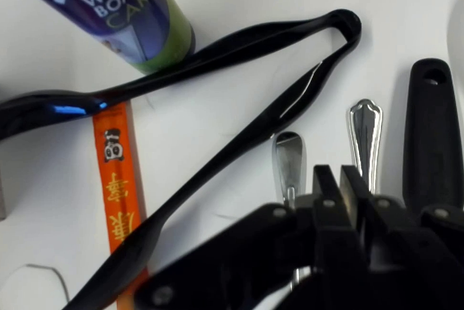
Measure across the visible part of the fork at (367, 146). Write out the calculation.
Actual span ≈ 2.0 cm
Endpoints: (350, 146), (380, 146)
Span in pixels = 380 - 350 = 30 px
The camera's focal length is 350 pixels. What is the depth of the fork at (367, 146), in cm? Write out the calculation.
Distance = focal length · actual span / span in pixels = 350 · 2.0 / 30 = 23.3 cm
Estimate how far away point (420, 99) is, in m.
0.23
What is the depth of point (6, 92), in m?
0.26
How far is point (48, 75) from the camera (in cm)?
26.3
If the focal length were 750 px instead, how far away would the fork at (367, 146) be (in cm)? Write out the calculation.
Distance = focal length · actual span / span in pixels = 750 · 2.0 / 30 = 50.0 cm
